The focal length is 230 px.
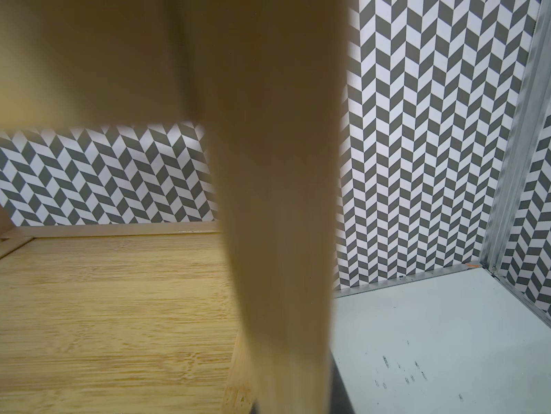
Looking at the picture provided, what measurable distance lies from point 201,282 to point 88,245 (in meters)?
0.136

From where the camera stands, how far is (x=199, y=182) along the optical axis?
0.470m

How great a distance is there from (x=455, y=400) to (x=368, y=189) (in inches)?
14.11

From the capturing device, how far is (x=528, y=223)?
1.493ft

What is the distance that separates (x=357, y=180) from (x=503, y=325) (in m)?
0.369

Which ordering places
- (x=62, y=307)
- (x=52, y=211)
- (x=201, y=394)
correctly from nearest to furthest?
(x=201, y=394), (x=62, y=307), (x=52, y=211)

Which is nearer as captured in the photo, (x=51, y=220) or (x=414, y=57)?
(x=414, y=57)

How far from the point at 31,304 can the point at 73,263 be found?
41 millimetres

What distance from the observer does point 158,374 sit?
0.437 feet

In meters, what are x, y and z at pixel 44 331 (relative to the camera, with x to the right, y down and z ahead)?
(-0.155, 0.078, 0.163)

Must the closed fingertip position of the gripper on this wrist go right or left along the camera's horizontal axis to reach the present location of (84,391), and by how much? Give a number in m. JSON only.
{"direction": "left", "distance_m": 0.111}

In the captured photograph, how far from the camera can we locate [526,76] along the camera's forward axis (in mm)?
393

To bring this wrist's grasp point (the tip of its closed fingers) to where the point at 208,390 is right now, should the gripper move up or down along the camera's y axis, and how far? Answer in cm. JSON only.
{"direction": "down", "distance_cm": 3.7}

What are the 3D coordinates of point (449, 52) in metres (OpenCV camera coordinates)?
(0.296, -0.244, 0.382)

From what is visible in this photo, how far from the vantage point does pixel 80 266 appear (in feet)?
0.705

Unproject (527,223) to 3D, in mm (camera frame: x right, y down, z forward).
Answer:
(541, 31, 457)

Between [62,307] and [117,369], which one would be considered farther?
[62,307]

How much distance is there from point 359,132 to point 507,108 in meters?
0.286

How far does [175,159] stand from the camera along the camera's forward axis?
0.451 m

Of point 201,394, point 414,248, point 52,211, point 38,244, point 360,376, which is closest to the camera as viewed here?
point 201,394

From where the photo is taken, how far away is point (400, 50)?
0.381 metres

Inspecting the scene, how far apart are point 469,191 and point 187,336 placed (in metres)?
0.612

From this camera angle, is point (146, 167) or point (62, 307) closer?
point (62, 307)

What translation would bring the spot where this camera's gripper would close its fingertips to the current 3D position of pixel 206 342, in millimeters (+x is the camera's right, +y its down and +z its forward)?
(-51, 26, 54)

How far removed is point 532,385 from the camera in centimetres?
31.0

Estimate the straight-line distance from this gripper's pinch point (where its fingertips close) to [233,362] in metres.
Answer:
0.059

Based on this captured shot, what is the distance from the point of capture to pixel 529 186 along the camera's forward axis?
0.440 meters
